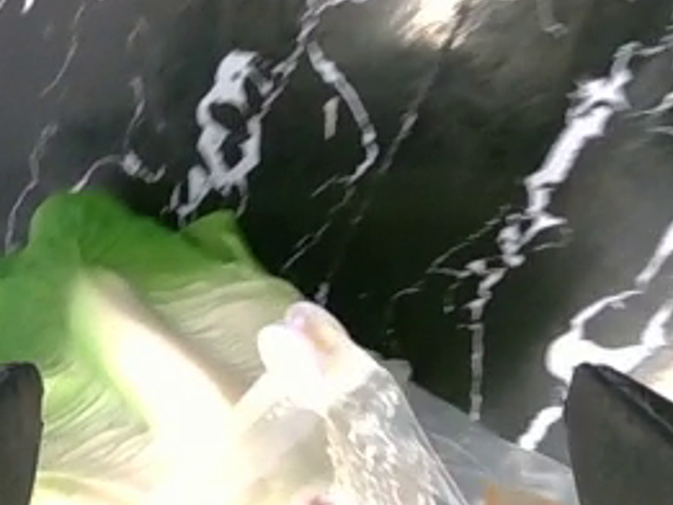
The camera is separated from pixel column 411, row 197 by twenty-nine centimetres.
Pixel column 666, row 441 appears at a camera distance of eleven centimetres.
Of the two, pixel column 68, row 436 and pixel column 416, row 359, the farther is pixel column 416, row 359.
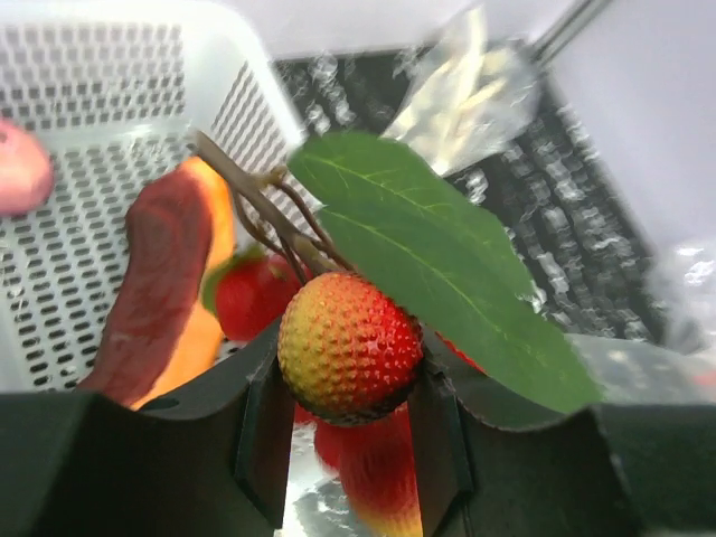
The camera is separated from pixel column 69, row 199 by thirty-four centimetres.
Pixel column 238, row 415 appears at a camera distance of seven centimetres.
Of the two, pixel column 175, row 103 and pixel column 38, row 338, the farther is pixel column 175, row 103.
